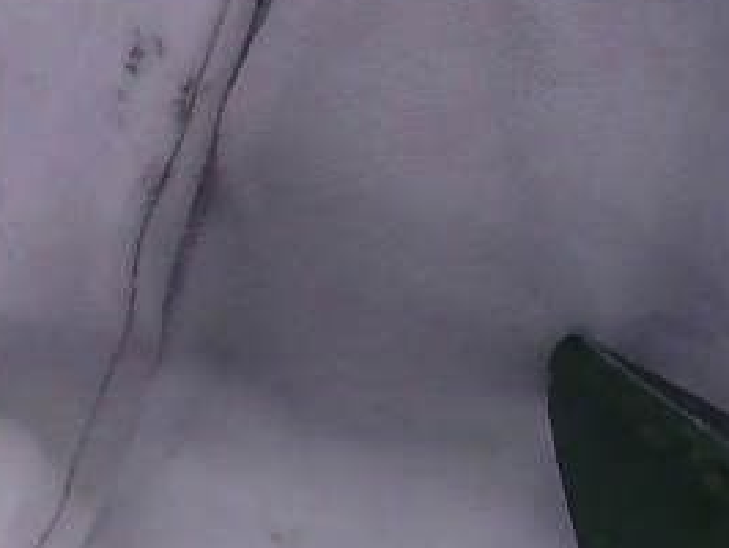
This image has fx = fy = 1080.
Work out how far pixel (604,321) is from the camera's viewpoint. 14.7 cm
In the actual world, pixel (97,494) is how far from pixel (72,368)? 2.5 cm
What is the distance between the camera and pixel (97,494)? 17.1 cm
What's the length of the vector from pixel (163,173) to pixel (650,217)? 6.3 cm
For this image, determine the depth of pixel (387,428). 15.9 cm
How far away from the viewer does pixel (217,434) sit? 16.4 cm
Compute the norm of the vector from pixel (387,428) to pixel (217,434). 2.6 cm
